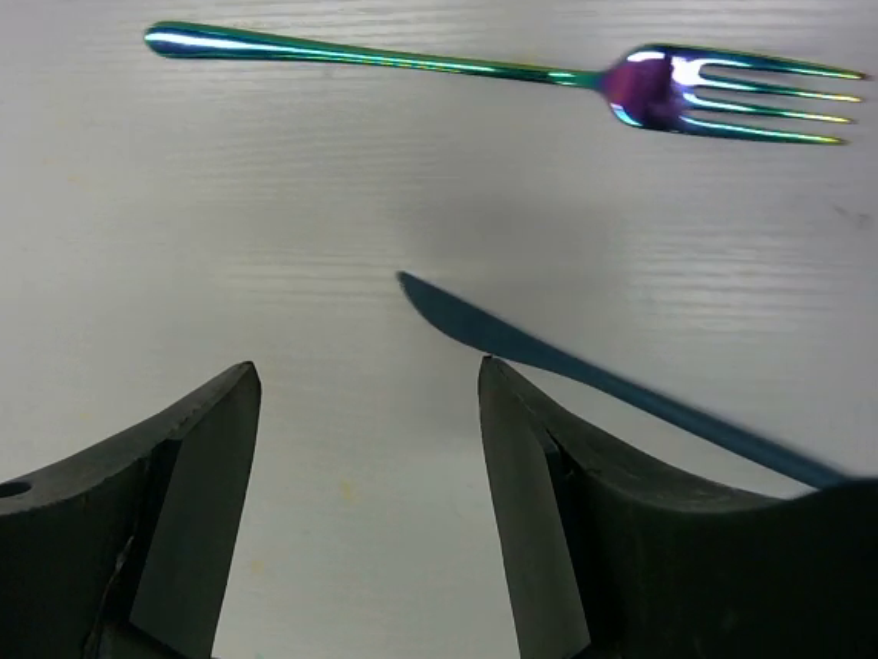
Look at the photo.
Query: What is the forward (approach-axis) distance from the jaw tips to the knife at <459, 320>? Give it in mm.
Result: 47 millimeters.
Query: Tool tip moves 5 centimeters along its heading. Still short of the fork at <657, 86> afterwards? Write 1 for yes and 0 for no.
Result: 1
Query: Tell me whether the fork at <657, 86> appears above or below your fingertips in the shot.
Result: Above.
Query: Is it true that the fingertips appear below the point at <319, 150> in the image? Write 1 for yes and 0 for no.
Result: 1.
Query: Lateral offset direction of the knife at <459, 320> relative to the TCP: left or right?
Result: Right.
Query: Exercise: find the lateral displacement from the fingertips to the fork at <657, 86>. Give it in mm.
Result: Right: 81 millimeters.
